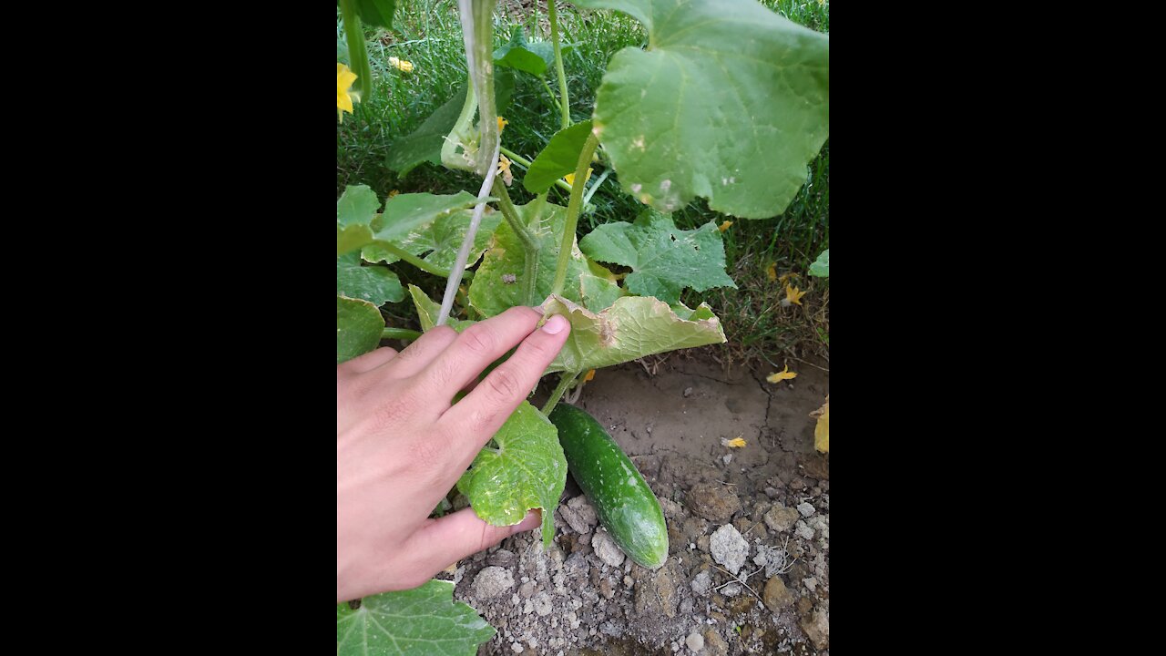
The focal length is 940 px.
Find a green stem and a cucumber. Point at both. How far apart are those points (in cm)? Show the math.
Green stem: pixel (573, 212), depth ≈ 52.9 cm
Cucumber: pixel (612, 486), depth ≈ 65.1 cm
Offset in the image plane ≈ 17.7 cm
Depth offset = 65.1 - 52.9 = 12.2 cm
Total distance = √(offset in the image plane² + depth offset²) = √(17.7² + 12.2²) = 21.5 cm
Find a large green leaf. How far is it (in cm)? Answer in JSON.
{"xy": [629, 332], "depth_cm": 56.9}
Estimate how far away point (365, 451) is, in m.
0.498
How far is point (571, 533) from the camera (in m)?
0.688
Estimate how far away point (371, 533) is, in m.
0.510
